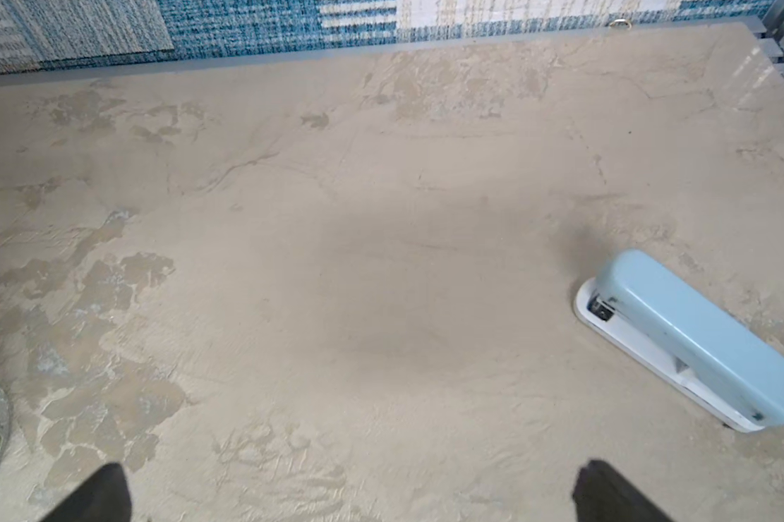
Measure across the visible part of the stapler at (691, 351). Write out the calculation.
Real size ≈ 4.7 cm
Endpoints: (669, 382), (722, 309)
Size in the image = √((722 - 669)² + (382 - 309)²) = 90 px
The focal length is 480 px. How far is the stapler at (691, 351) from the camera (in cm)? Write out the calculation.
Depth = focal length · real size / size in the image = 480 · 4.7 / 90 = 25.1 cm
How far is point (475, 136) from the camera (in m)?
0.37
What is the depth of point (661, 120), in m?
0.36
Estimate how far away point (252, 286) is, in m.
0.31
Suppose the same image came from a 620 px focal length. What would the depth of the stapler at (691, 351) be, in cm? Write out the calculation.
Depth = focal length · real size / size in the image = 620 · 4.7 / 90 = 32.4 cm
